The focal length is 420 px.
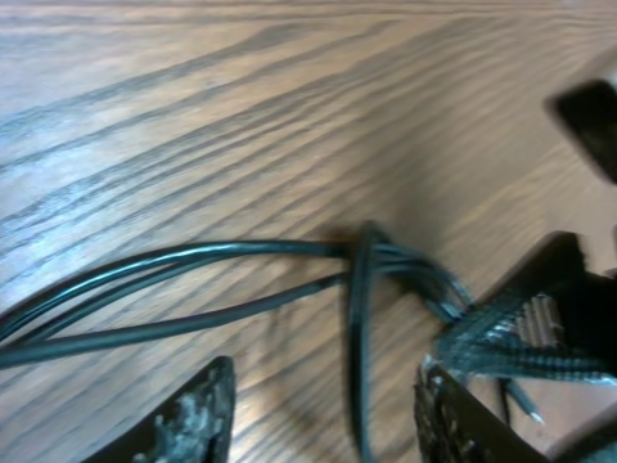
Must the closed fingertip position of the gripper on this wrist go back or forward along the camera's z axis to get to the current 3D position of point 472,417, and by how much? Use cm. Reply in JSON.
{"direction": "back", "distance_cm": 3.0}

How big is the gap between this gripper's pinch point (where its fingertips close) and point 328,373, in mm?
81

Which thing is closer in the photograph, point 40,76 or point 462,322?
point 40,76

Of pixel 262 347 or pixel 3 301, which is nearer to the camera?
pixel 3 301

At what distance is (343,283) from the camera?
181 mm

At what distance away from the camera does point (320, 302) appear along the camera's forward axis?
17.2cm

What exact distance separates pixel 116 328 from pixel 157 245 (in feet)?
0.09

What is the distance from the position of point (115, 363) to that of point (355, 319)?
0.09 m

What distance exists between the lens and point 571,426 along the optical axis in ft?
1.15

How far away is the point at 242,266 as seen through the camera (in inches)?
5.89

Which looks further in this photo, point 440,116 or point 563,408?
point 563,408

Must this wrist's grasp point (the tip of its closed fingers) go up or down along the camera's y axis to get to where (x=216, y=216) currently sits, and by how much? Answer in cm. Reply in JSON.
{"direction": "up", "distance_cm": 3.9}

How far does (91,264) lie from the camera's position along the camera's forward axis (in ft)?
0.39

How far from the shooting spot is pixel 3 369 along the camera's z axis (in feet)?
0.34

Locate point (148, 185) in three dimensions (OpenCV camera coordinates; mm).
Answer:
(-49, -14, 130)

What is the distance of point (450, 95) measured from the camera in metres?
0.25

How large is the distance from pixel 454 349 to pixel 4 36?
18.2 cm

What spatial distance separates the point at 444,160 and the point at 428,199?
0.100ft

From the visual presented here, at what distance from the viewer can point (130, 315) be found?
0.12 meters

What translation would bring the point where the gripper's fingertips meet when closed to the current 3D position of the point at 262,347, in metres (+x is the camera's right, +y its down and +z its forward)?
(-0.021, 0.008, 0.058)

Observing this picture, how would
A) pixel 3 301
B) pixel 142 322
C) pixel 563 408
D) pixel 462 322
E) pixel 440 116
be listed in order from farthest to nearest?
1. pixel 563 408
2. pixel 440 116
3. pixel 462 322
4. pixel 142 322
5. pixel 3 301

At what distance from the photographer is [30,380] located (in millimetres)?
108

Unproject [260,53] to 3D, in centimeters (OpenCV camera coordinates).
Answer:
(-1.8, -6.8, 16.1)

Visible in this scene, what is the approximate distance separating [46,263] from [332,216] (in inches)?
4.13

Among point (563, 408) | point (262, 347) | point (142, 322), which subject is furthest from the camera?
point (563, 408)

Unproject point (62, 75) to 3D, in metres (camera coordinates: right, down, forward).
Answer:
(-0.067, -0.043, 0.117)

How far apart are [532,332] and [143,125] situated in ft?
0.56
